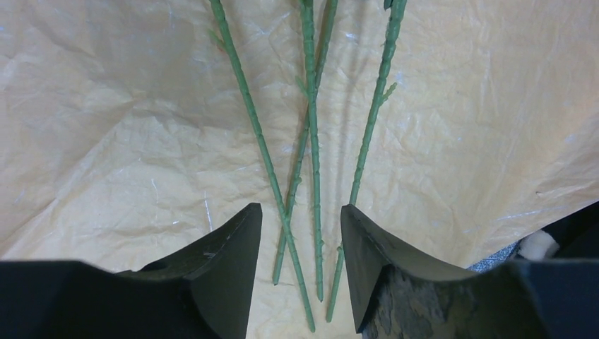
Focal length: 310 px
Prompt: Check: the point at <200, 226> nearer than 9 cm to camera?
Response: nope

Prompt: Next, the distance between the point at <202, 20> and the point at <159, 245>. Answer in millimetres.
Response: Estimated: 144 mm.

